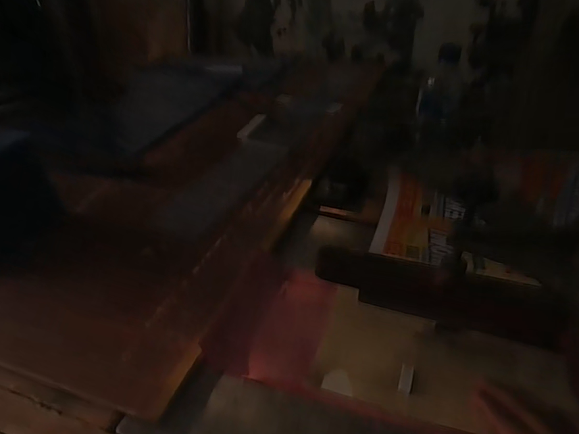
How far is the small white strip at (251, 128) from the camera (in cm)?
91.8
